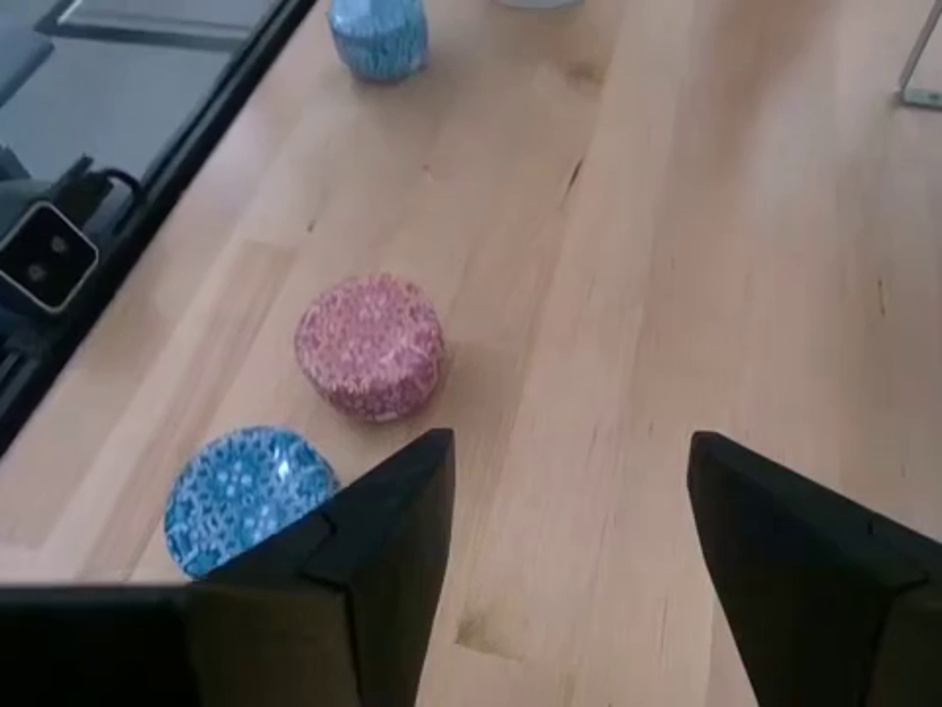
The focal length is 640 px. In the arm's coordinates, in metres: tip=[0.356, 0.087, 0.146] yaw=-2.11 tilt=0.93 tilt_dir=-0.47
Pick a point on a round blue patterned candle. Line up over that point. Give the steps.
Round blue patterned candle: at (385, 38)
Spot straight below the gripper: (580, 622)
Error right in the image ≈ -0.104 m
Error up in the image ≈ 0.328 m
Image right, in the arm's axes = (cos(yaw), sin(yaw)) = (cos(-2.11), sin(-2.11)) = (-0.513, -0.858)
Image up, in the arm's axes = (-sin(yaw), cos(yaw)) = (0.858, -0.513)
Move = error right * image right + error up * image up = -0.104 * (-0.513, -0.858) + 0.328 * (0.858, -0.513) = (0.335, -0.079) m
Goal = tip + move = (0.356, 0.087) + (0.335, -0.079) = (0.691, 0.008) m
Length of the move = sqrt(0.335^2 + (-0.079)^2) = 0.344 m
Lined up already (within 0.02 m)? 0.344 >= 0.02, so no
